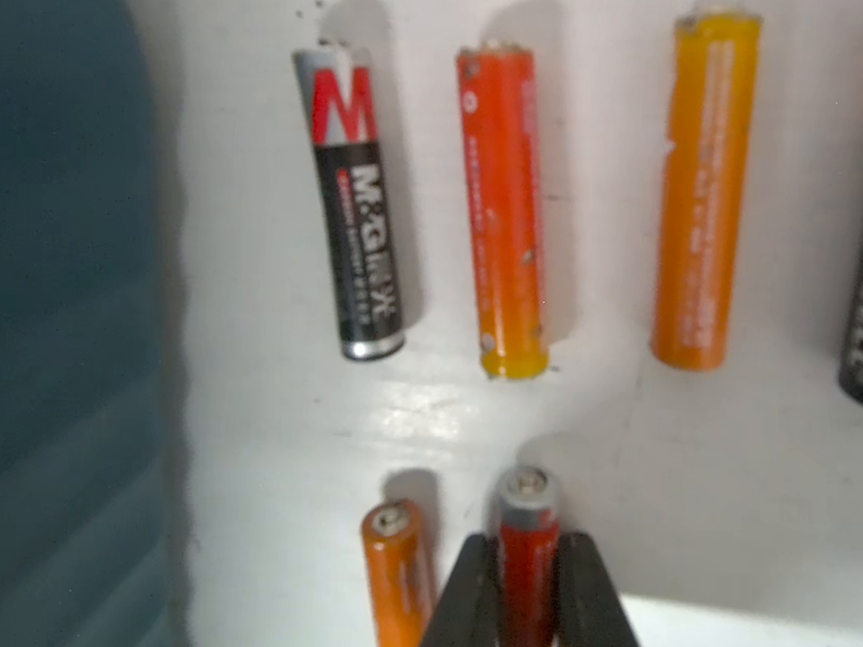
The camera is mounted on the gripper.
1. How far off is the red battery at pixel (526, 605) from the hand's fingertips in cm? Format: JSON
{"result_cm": 0.8}
